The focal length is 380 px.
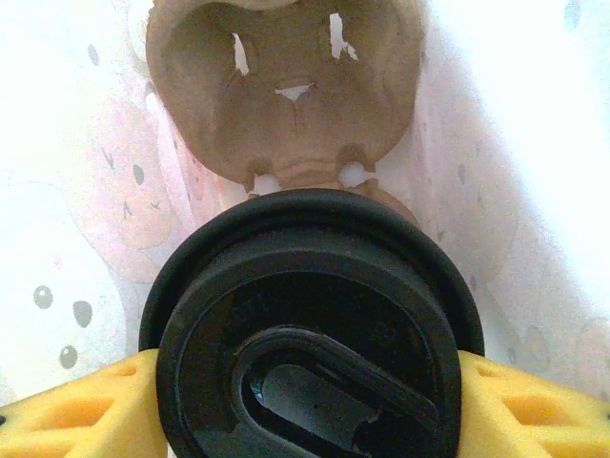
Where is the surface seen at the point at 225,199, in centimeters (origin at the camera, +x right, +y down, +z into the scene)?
(-4.7, -2.0, 22.3)

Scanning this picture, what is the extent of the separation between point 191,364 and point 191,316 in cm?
1.2

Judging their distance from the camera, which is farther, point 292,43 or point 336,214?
point 292,43

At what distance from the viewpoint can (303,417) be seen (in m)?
0.082

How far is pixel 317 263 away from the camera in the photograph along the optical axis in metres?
0.075

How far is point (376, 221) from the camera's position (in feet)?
0.288

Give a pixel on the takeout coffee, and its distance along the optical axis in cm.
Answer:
(305,315), 8.0 cm

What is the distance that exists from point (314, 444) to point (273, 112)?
0.521ft

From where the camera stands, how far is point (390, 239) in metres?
0.089

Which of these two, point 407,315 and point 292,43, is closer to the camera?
point 407,315

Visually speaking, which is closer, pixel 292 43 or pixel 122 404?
pixel 122 404

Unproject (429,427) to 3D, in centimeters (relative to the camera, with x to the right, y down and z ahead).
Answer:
(2.6, 4.1, 7.9)

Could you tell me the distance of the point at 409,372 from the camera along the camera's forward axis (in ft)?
0.264

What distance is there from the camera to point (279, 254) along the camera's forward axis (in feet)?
0.247

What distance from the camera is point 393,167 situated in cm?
21.0

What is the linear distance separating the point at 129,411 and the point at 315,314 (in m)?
0.040

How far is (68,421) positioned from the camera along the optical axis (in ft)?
0.230

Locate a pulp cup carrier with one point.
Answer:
(286, 86)

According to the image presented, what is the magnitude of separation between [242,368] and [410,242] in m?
0.048
